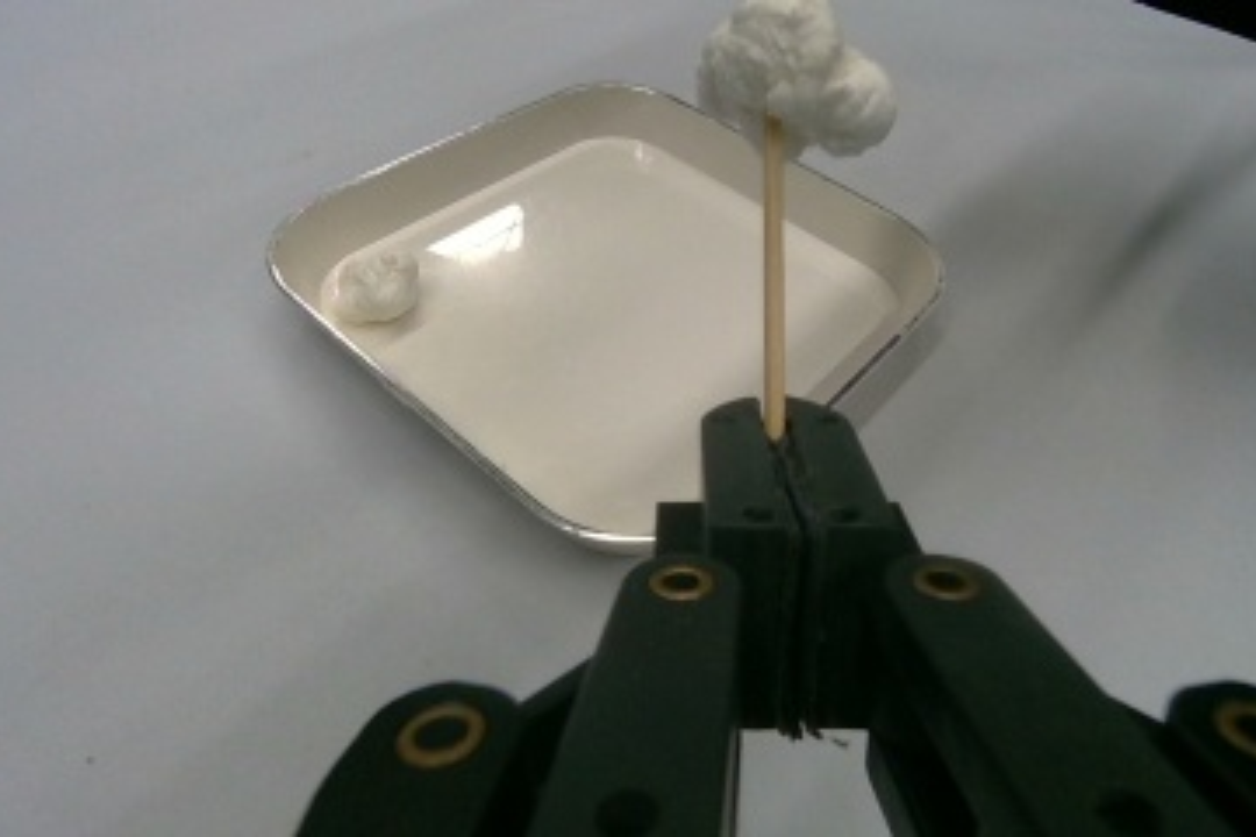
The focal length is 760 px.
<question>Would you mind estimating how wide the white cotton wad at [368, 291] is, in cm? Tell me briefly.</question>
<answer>Best guess: 1.8 cm.</answer>
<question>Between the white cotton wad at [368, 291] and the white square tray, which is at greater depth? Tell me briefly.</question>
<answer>Looks like the white square tray.</answer>
